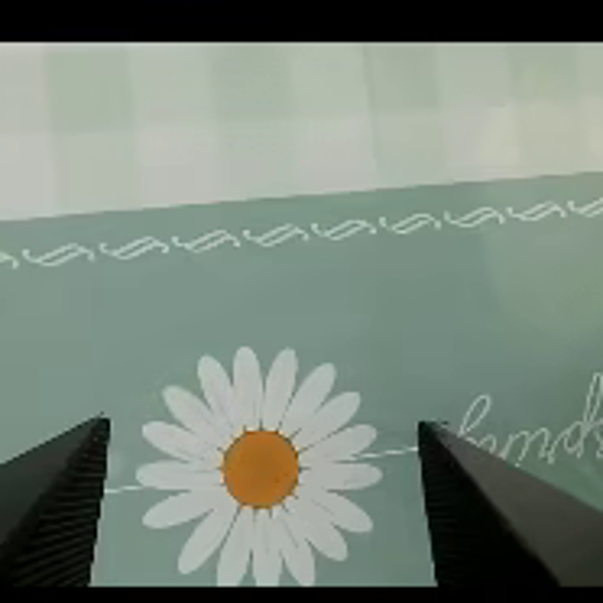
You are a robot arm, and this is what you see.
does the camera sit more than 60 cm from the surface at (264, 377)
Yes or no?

no

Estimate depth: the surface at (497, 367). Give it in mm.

I'd say 403 mm.

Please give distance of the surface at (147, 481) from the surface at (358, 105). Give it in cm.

The distance is about 21.1 cm.

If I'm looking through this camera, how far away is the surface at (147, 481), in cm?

It's roughly 36.1 cm from the lens.

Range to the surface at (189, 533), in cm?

It's roughly 36.4 cm from the lens.

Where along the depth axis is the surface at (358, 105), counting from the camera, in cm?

Maybe 39.4 cm.

